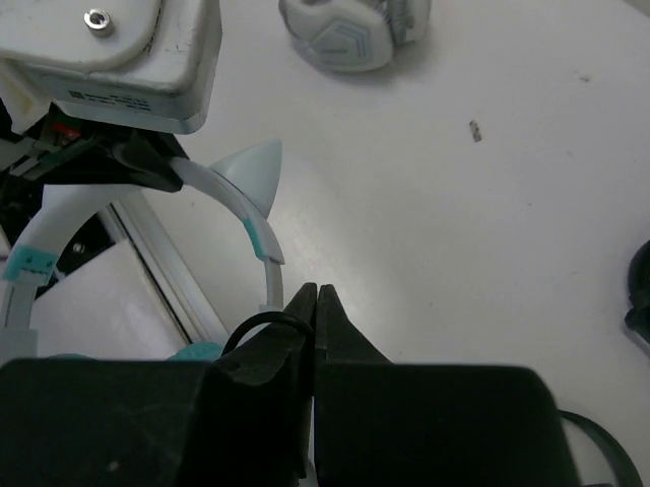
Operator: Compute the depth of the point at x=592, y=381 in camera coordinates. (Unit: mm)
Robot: Roughly 391 millimeters
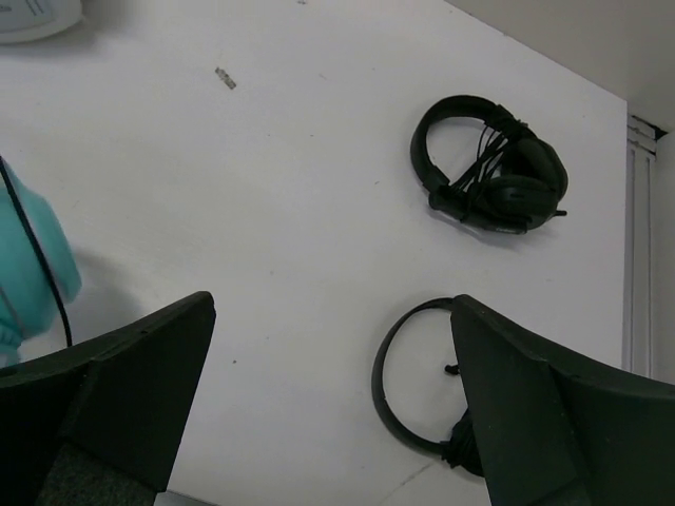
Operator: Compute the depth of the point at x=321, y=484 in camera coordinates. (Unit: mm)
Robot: Roughly 349 millimeters
